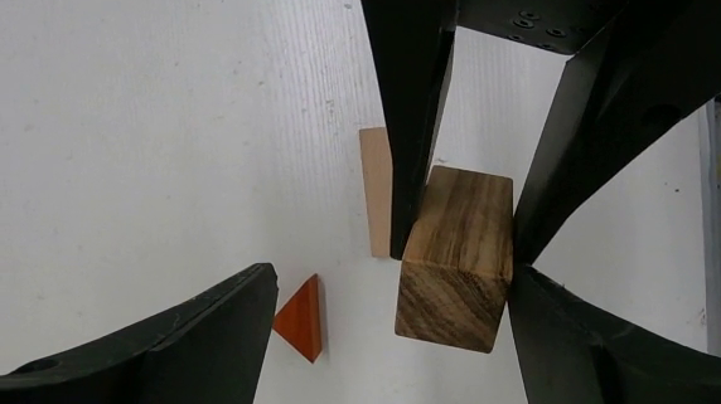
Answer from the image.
### Dragging a cursor across the photo from the right edge to the left edge, which would it pass first, the triangle or the dark-grained wood block at (458, 256)? Answer in JSON.
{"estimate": "the dark-grained wood block"}

### From the camera's view, does putting your hand on the right side of the dark-grained wood block at (458, 256) and pushing move the dark-grained wood block at (458, 256) toward the triangle? Answer in JSON.
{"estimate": "yes"}

### In a camera frame with z pointing forward, is the z-offset from the triangle to the dark-grained wood block at (458, 256) positive or negative? Answer in JSON.
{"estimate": "negative"}

### With y pointing up, when moving the mouse from the dark-grained wood block at (458, 256) to the triangle, is the vertical offset positive or negative? Answer in JSON.
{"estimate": "negative"}

